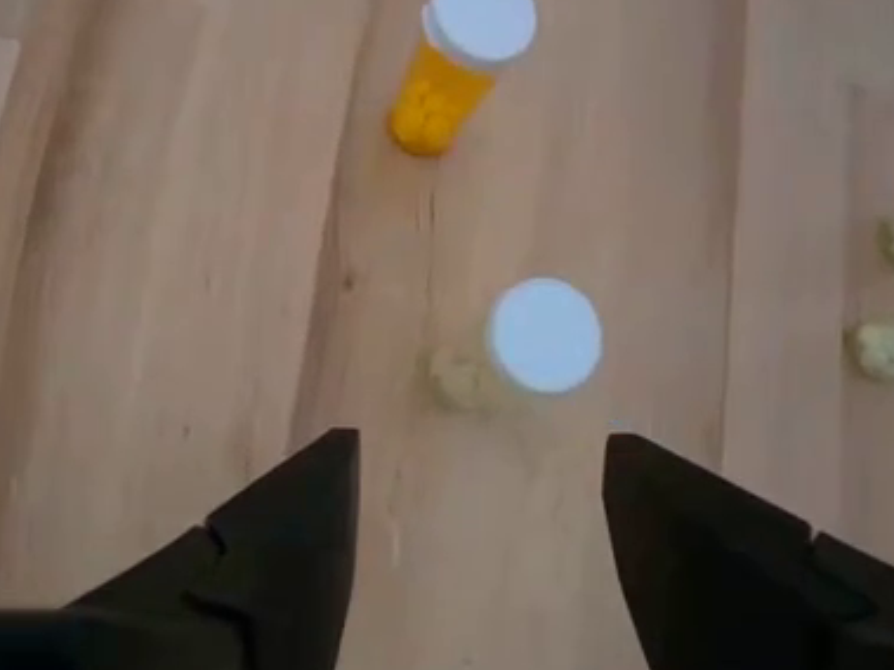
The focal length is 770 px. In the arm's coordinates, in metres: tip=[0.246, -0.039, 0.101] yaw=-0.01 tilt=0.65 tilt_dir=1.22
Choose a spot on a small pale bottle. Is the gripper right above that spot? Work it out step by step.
Small pale bottle: pixel (536, 345)
Going straight down, the gripper lands at: (366, 508)
Gap right in the picture ≈ 0.027 m
Gap up in the picture ≈ 0.033 m
Picture right, in the arm's axes = (cos(yaw), sin(yaw)) = (cos(-0.01), sin(-0.01)) = (1.000, -0.010)
Picture up, in the arm's axes = (-sin(yaw), cos(yaw)) = (0.010, 1.000)
Move = gap right · picture right + gap up · picture up = 0.027 · (1.000, -0.010) + 0.033 · (0.010, 1.000) = (0.027, 0.033) m
Goal = tip + move = (0.246, -0.039) + (0.027, 0.033) = (0.273, -0.006) m
Distance to move = √(0.027² + 0.033²) = 0.043 m
Lined up (within 0.02 m)? 0.043 ≥ 0.02, so no
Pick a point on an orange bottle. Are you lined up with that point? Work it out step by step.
Orange bottle: pixel (463, 55)
Going straight down, the gripper lands at: (366, 508)
Gap right in the picture ≈ 0.010 m
Gap up in the picture ≈ 0.103 m
Picture right, in the arm's axes = (cos(yaw), sin(yaw)) = (cos(-0.01), sin(-0.01)) = (1.000, -0.010)
Picture up, in the arm's axes = (-sin(yaw), cos(yaw)) = (0.010, 1.000)
Move = gap right · picture right + gap up · picture up = 0.010 · (1.000, -0.010) + 0.103 · (0.010, 1.000) = (0.011, 0.103) m
Goal = tip + move = (0.246, -0.039) + (0.011, 0.103) = (0.257, 0.064) m
Distance to move = √(0.011² + 0.103²) = 0.104 m
Lined up (within 0.02 m)? 0.104 ≥ 0.02, so no
